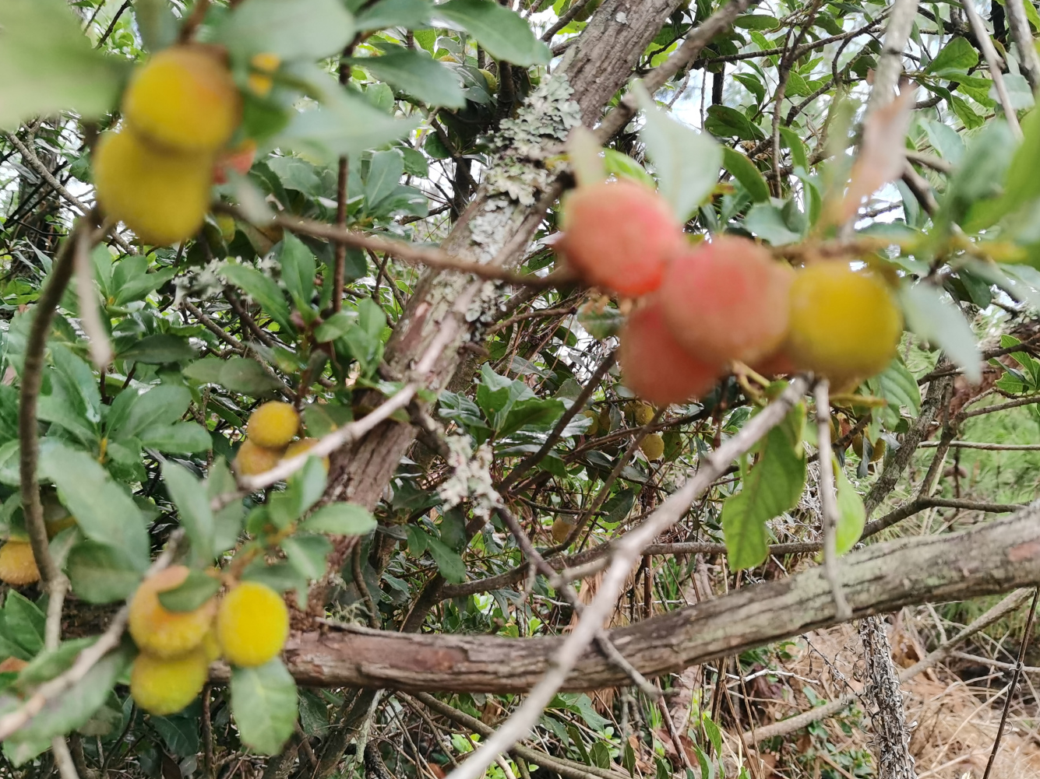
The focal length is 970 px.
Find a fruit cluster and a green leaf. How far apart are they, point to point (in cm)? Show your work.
Fruit cluster: pixel (720, 300), depth ≈ 17.8 cm
Green leaf: pixel (20, 15), depth ≈ 15.6 cm
Gap across the image ≈ 12.6 cm
Depth gap = 17.8 - 15.6 = 2.2 cm
Distance = √(gap across the image² + depth gap²) = √(12.6² + 2.2²) = 12.8 cm
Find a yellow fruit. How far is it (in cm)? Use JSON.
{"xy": [840, 321], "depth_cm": 17.8}
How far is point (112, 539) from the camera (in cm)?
22.9
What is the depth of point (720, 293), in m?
0.178
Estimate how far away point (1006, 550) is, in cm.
25.9
